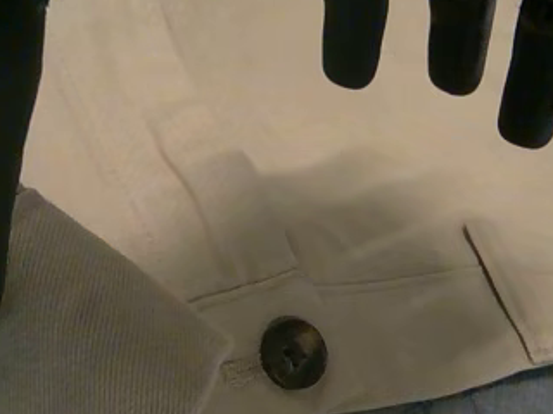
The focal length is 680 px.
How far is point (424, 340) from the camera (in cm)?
21.3
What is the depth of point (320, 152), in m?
0.242
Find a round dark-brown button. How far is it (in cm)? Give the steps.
Pixel: (292, 347)
Endpoints: (260, 353), (327, 353)
Size in the image = 327 - 260 = 67 px
Actual size ≈ 1.8 cm
Depth = focal length × actual size / size in the image = 680 × 1.8 / 67 = 18.3 cm
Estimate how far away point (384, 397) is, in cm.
19.5
